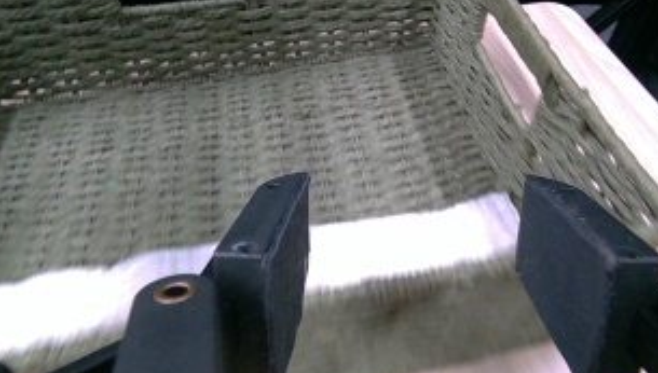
Is the point at (x=322, y=173) out past 200 millimeters from the camera? (Y/N)
Y
Does the point at (x=242, y=169) sit beyond the 500 millimeters mark from the camera? (Y/N)
N
Check whether the distance from the camera to the point at (x=415, y=199) exceeds 700 millimeters. (Y/N)
N
More than 200 millimeters between the camera and the point at (x=124, y=154)? (Y/N)
Y
What's the depth of the point at (x=275, y=335) in this frame? Use a full sentence.
The camera sees the point at (x=275, y=335) at a depth of 75 millimeters.
Along the viewing direction, how far away is the point at (x=251, y=145)? Use a full sentence.
Seen from the camera, the point at (x=251, y=145) lies at a depth of 341 millimeters.
How far is the point at (x=275, y=171) from me, looking through this camera? Use a full sentence.
Judging by eye, the point at (x=275, y=171) is 325 millimeters from the camera.
